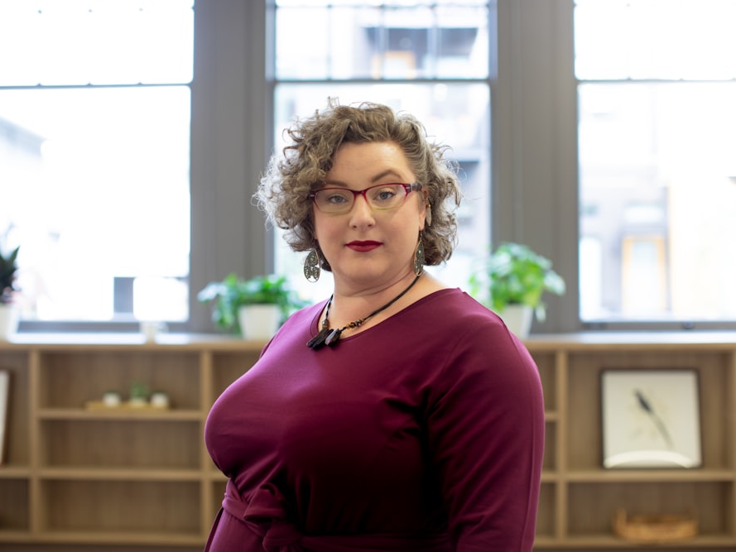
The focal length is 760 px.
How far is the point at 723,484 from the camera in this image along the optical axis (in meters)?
3.56

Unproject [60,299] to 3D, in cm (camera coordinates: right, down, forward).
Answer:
(-161, 12, 400)

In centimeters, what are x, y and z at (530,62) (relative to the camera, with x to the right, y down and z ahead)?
(80, -106, 378)

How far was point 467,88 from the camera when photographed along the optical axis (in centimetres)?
395

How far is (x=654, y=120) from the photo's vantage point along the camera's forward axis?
393cm

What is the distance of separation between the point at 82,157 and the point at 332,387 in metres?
3.28

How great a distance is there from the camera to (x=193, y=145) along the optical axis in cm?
387

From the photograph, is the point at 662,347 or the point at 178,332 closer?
the point at 662,347

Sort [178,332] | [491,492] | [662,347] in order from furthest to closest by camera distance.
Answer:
1. [178,332]
2. [662,347]
3. [491,492]

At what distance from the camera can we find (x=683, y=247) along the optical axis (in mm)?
3913

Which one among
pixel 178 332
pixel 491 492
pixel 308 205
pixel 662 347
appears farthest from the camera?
pixel 178 332

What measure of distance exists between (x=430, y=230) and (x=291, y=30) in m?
2.88

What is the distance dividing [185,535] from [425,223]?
8.82 feet

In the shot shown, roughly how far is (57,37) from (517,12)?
2.40 metres

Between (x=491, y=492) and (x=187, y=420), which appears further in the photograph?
(x=187, y=420)

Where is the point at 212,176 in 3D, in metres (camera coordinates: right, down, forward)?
(-0.78, -0.50, 3.84)

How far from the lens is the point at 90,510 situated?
368 centimetres

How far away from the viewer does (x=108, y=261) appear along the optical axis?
401 centimetres

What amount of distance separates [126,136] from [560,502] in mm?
2817

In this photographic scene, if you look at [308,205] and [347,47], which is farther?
[347,47]

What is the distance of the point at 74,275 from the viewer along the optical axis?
4010 millimetres

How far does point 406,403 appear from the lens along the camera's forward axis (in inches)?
45.6

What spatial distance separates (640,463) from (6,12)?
3937 millimetres
